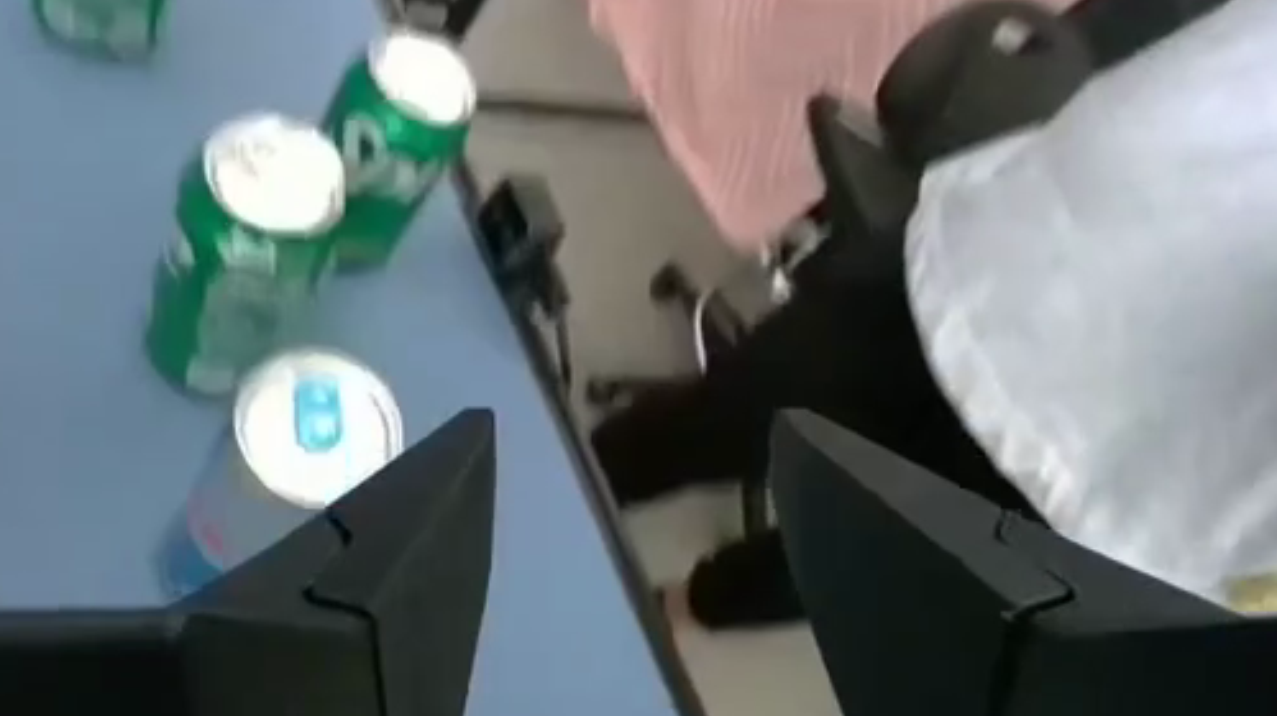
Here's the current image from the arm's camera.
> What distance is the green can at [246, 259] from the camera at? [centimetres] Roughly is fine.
31
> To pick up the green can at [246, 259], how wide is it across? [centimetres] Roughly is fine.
6
